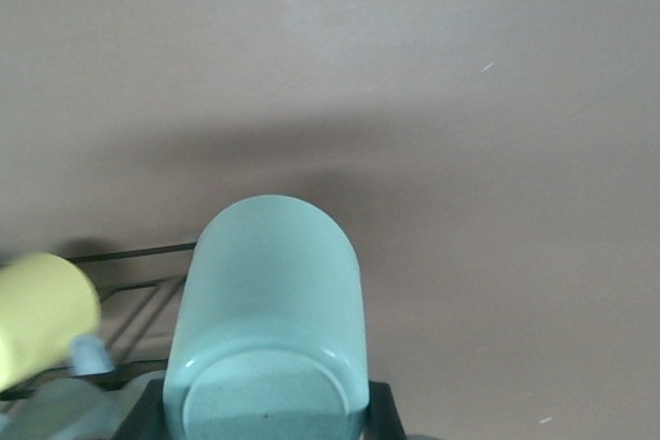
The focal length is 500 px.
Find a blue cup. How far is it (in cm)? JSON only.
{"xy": [266, 381], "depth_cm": 13.6}
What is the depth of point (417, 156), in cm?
38.8
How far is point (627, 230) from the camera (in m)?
0.401
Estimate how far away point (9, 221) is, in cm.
41.3
